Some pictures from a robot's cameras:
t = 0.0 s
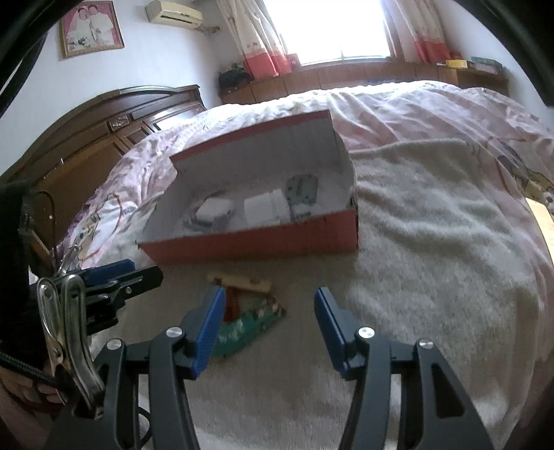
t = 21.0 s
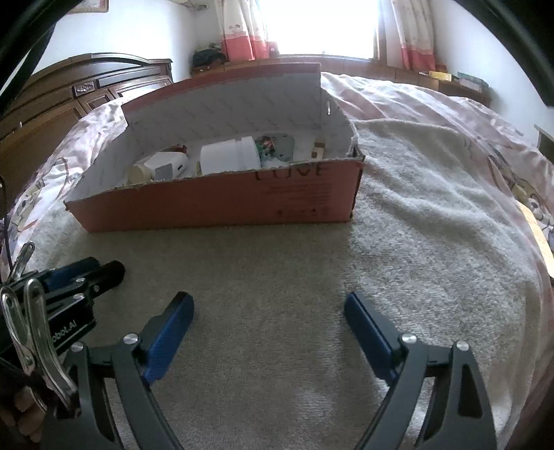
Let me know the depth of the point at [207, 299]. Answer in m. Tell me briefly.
About 0.122 m.
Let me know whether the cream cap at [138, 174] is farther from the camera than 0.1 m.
yes
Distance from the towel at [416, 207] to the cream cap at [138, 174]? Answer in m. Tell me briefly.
Roughly 0.263 m.
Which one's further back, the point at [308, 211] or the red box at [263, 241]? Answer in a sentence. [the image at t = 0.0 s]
That's the point at [308, 211].
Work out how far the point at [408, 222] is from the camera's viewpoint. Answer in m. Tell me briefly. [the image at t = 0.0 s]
0.191 m from the camera.
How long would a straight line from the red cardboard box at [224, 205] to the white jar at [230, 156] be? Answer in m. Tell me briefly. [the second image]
Around 0.042 m, point to point.
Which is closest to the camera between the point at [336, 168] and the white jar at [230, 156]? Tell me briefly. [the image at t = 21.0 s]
The point at [336, 168], I think.
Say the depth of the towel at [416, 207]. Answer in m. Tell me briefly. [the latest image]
0.144 m or so.
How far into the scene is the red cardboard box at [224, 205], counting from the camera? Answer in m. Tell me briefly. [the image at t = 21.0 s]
Estimated at 0.138 m.
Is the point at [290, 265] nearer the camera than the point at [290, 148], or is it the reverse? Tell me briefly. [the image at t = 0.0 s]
the point at [290, 265]
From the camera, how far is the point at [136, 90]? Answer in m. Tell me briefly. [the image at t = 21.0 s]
Looks like 1.016 m.
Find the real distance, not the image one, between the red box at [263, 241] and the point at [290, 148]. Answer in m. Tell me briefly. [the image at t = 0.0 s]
approx 0.166 m
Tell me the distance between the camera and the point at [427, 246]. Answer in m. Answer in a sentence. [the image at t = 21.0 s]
The depth is 0.123 m.
